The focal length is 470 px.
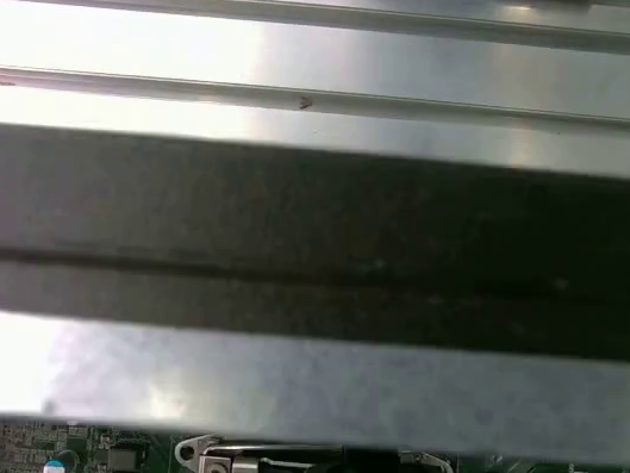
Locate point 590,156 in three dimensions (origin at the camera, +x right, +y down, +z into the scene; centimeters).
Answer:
(12.8, -3.7, 21.4)

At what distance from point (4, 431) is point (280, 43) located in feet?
0.631

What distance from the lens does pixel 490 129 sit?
0.214 metres

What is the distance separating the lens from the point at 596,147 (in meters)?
0.212

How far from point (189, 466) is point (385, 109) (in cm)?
16.8

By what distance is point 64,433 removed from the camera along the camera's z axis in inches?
6.91

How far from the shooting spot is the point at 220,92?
217 mm

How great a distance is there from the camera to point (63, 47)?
219mm

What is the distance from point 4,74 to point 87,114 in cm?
4.1

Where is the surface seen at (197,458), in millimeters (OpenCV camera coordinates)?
(-43, 82, 172)

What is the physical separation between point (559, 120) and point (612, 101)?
0.026 m

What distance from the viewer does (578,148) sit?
21.3 centimetres

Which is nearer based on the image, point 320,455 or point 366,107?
point 320,455

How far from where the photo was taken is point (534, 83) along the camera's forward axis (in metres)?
0.211

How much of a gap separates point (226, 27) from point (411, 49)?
3.30 inches

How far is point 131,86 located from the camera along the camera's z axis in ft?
0.716

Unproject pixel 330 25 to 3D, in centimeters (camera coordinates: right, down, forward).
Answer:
(0.7, -9.5, 21.8)

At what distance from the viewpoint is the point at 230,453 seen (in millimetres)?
168

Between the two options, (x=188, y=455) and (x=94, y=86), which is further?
(x=94, y=86)

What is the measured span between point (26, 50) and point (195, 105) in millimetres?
79

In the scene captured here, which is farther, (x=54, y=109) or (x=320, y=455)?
(x=54, y=109)
